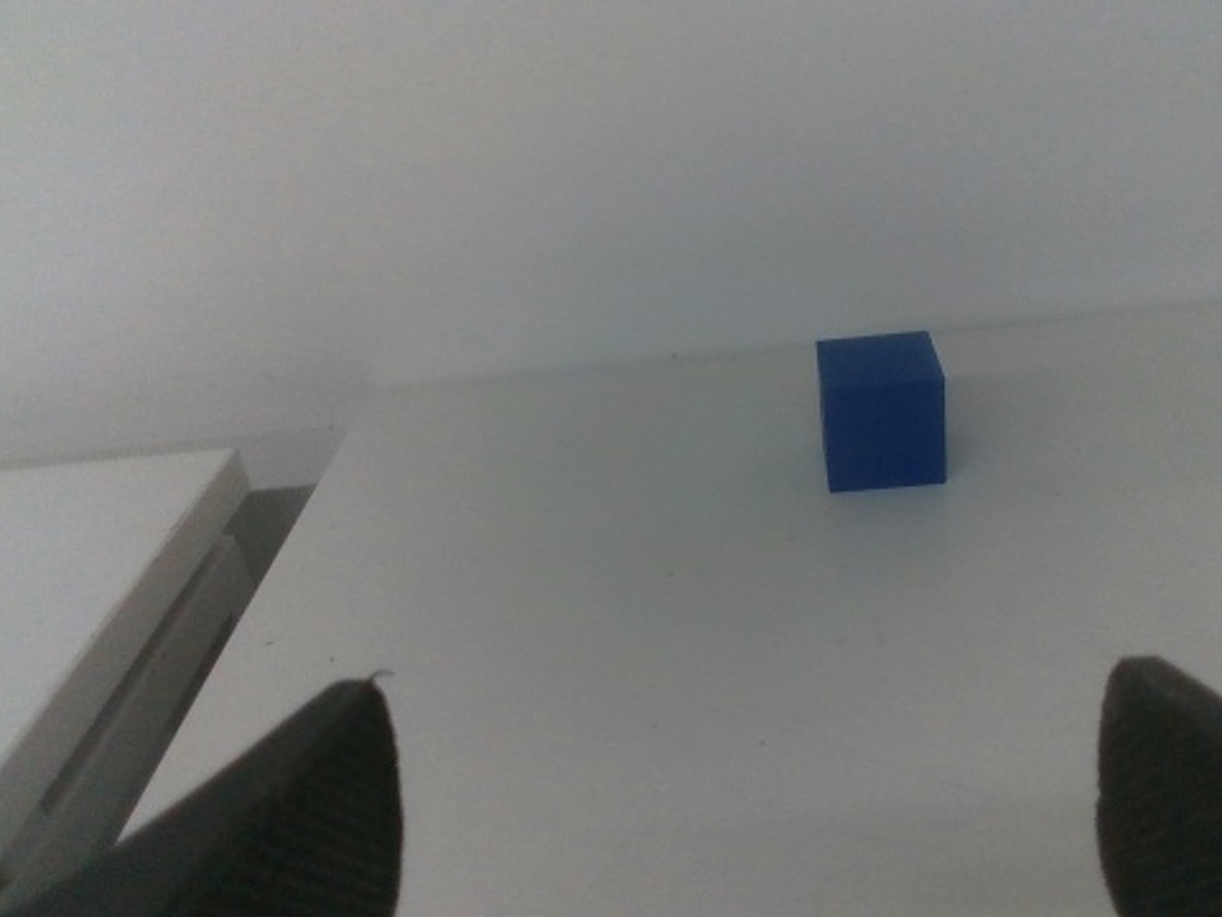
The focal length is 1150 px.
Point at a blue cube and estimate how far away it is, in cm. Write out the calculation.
Pixel: (882, 413)
Opposite edges: (878, 337), (890, 487)
Apparent size = √((890 - 878)² + (487 - 337)²) = 150 px
Real size ≈ 6.7 cm
Depth = focal length × real size / apparent size = 1150 × 6.7 / 150 = 51.4 cm
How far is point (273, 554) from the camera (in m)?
0.633
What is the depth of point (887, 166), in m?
0.604
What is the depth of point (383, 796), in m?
0.113
